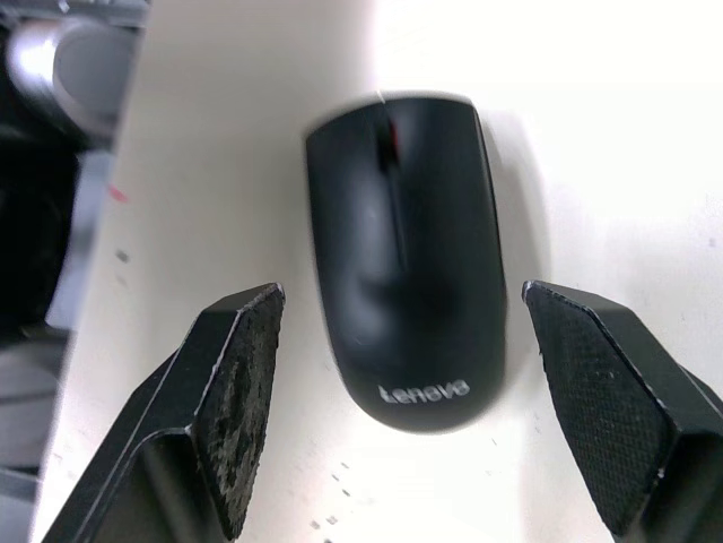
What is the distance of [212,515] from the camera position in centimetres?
6.4

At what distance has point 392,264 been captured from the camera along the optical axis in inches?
5.23

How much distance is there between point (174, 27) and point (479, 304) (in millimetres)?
173

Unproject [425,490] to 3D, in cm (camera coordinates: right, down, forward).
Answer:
(2.3, 7.8, 15.6)

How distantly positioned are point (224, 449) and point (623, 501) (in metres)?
0.060

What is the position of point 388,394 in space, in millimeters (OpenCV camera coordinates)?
(9, 38, 135)

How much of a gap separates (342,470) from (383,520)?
2.3cm

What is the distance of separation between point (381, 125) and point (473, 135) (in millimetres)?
32

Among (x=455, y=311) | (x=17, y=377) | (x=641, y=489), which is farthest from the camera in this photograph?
(x=17, y=377)

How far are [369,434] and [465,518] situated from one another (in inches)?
1.73

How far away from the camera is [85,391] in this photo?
0.174 meters

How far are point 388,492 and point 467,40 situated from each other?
6.91 inches

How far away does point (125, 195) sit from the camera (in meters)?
0.183

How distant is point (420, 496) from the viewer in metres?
0.156

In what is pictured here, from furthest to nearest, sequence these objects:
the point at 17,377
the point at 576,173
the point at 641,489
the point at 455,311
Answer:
the point at 17,377 → the point at 576,173 → the point at 455,311 → the point at 641,489

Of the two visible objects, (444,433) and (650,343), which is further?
(444,433)

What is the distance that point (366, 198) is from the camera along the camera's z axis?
0.454 feet

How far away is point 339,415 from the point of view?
160 mm

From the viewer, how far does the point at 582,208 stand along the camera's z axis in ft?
0.531

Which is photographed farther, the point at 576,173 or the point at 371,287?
the point at 576,173

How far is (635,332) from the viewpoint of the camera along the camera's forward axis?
0.069 m

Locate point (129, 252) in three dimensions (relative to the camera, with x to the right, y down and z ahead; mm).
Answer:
(-93, -6, 179)

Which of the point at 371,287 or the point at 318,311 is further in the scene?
the point at 318,311
